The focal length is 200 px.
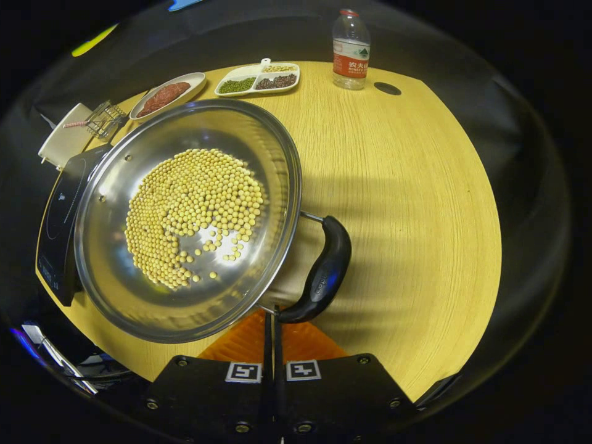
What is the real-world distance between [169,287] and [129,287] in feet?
0.184

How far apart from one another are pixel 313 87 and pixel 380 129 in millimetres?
159

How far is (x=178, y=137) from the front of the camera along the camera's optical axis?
8.07 inches

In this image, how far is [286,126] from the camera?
25.5 centimetres

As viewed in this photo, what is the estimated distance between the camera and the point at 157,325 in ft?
0.392

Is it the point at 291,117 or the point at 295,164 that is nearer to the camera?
the point at 295,164

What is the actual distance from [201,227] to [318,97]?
0.979ft

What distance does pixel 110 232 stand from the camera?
6.95 inches

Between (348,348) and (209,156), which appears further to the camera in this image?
(209,156)

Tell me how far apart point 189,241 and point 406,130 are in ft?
1.141

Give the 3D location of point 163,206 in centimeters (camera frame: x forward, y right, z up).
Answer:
(19.9, -15.7, 2.3)

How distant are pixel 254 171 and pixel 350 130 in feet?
0.514

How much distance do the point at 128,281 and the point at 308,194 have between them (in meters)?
0.241

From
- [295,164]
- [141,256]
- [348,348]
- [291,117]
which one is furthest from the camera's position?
[291,117]

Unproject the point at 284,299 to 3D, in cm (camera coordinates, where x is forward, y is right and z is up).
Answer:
(17.7, -0.9, -8.4)

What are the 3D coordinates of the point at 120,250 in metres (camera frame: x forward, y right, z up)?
(0.177, -0.222, -0.040)

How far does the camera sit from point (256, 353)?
7.9 centimetres

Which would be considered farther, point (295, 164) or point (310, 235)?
point (310, 235)

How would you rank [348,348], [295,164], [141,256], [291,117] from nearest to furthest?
[295,164] < [348,348] < [141,256] < [291,117]

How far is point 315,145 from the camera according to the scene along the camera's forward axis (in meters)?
0.239

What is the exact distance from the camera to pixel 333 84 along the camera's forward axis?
289 millimetres

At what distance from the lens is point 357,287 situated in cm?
17.9

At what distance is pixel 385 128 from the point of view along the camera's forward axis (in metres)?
0.245
